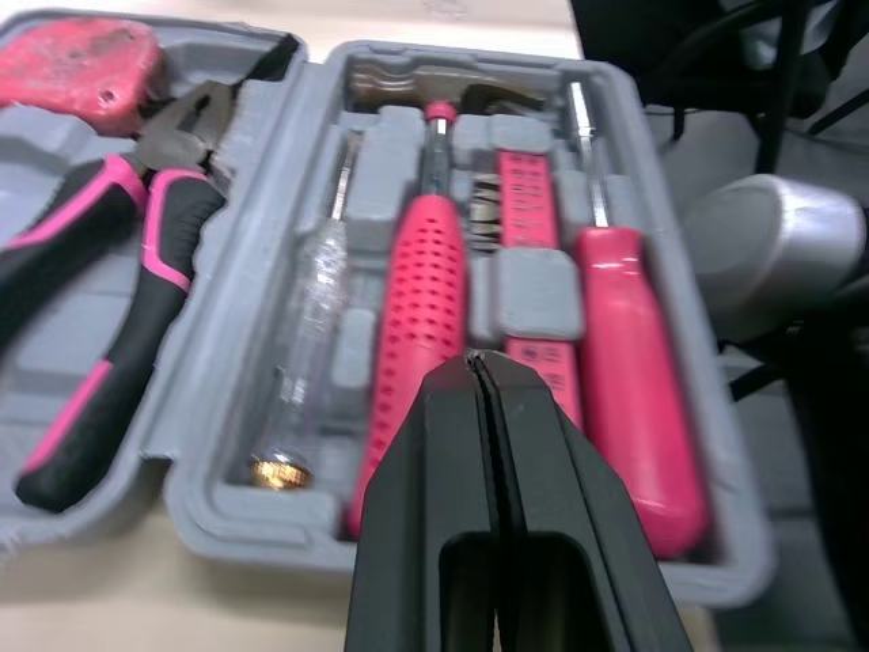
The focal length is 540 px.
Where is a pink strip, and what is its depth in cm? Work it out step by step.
Location: (52, 440)
Edges: (29, 472), (107, 361)
Size in pixels = sqrt((107 - 29)**2 + (472 - 361)**2) = 136 px
Actual size ~ 2.7 cm
Distance = focal length * actual size / size in pixels = 540 * 2.7 / 136 = 10.7 cm
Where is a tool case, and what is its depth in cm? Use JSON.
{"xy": [197, 424], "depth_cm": 11.4}
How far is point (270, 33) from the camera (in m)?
0.212
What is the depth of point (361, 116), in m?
0.198
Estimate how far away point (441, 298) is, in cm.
14.2
